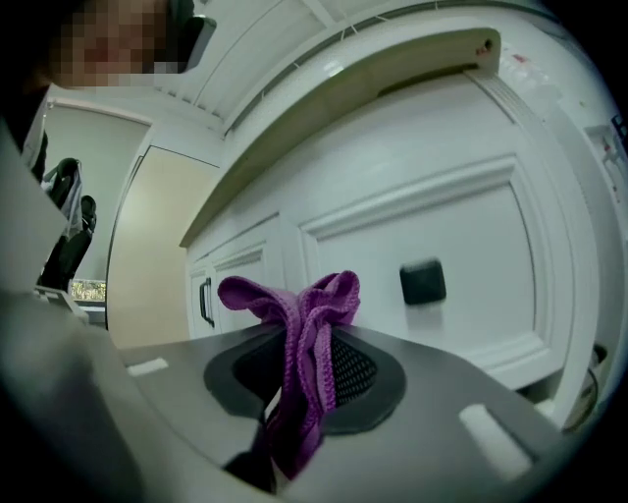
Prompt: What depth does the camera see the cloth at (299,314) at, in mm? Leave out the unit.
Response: 86

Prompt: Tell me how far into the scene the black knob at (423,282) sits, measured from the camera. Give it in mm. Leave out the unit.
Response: 88

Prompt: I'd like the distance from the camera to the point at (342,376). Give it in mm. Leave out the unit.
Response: 74

